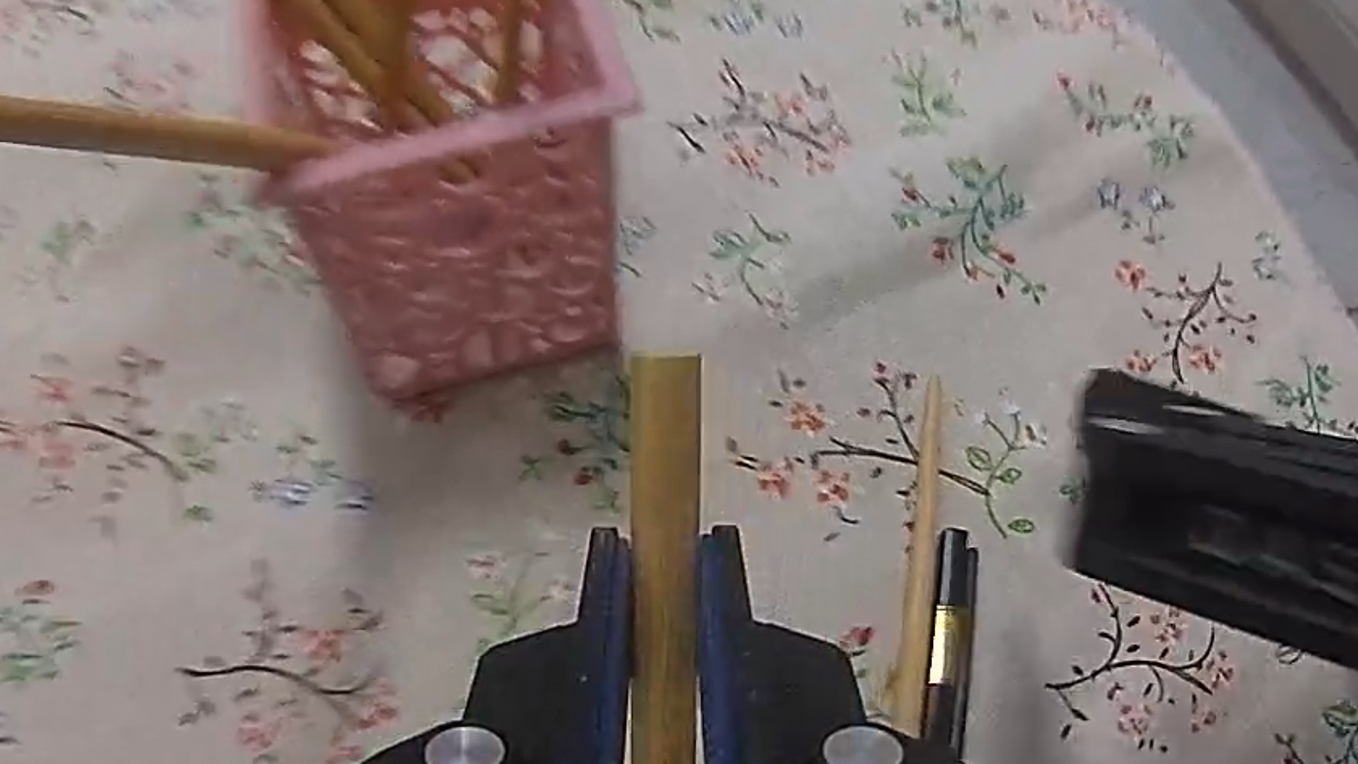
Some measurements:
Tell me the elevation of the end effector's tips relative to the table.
10.7 centimetres
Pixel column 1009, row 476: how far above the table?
0.0 centimetres
